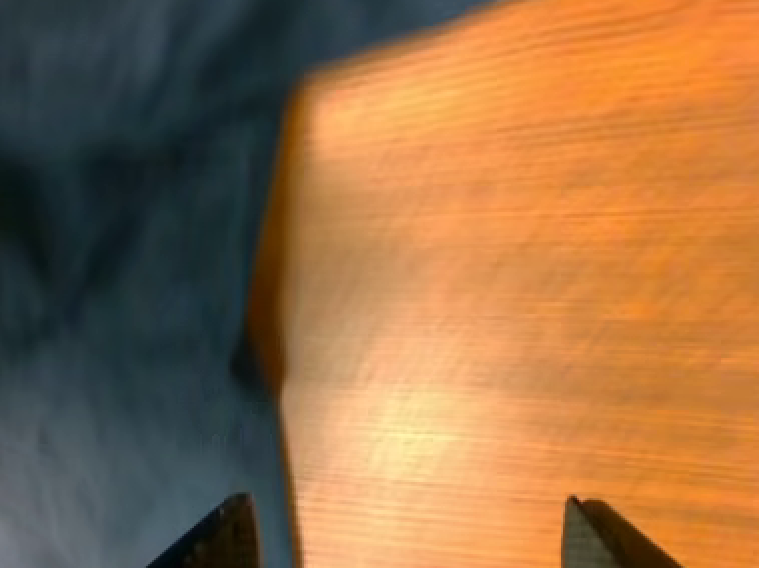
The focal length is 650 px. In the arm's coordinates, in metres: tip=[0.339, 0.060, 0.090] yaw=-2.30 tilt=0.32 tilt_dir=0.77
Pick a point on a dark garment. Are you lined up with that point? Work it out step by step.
Dark garment: pixel (47, 73)
Going straight down, the gripper lands at: (543, 273)
Error right in the image: about -0.174 m
Error up in the image: about 0.050 m
Image right, in the arm's axes = (cos(yaw), sin(yaw)) = (cos(-2.30), sin(-2.30)) = (-0.666, -0.746)
Image up, in the arm's axes = (-sin(yaw), cos(yaw)) = (0.746, -0.666)
Move = error right * image right + error up * image up = -0.174 * (-0.666, -0.746) + 0.050 * (0.746, -0.666) = (0.153, 0.097) m
Goal = tip + move = (0.339, 0.060) + (0.153, 0.097) = (0.492, 0.157) m
Distance to move = sqrt(0.153^2 + 0.097^2) = 0.181 m
Lined up (within 0.02 m)? 0.181 >= 0.02, so no
